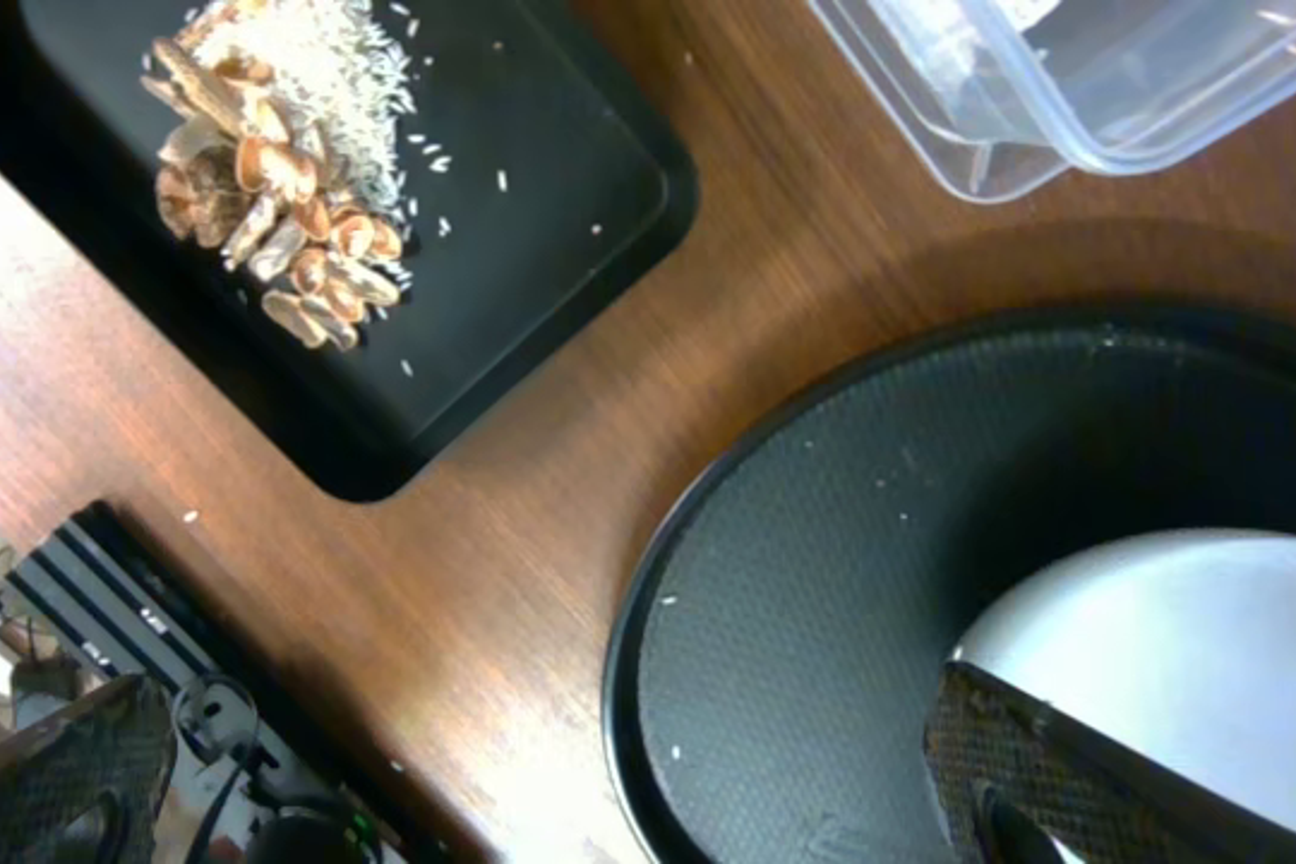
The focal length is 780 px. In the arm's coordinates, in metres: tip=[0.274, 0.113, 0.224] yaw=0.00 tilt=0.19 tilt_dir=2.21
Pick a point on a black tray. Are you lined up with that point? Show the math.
Black tray: pixel (18, 63)
Going straight down, the gripper lands at: (620, 345)
Error right in the picture ≈ -0.244 m
Error up in the picture ≈ 0.106 m
Picture right, in the arm's axes = (cos(yaw), sin(yaw)) = (cos(0.00), sin(0.00)) = (1.000, 0.000)
Picture up, in the arm's axes = (-sin(yaw), cos(yaw)) = (0.000, 1.000)
Move = error right * picture right + error up * picture up = -0.244 * (1.000, 0.000) + 0.106 * (0.000, 1.000) = (-0.244, 0.106) m
Target = tip + move = (0.274, 0.113) + (-0.244, 0.106) = (0.030, 0.219) m
Distance to move = sqrt((-0.244)^2 + 0.106^2) = 0.266 m
Lined up (within 0.02 m)? 0.266 >= 0.02, so no
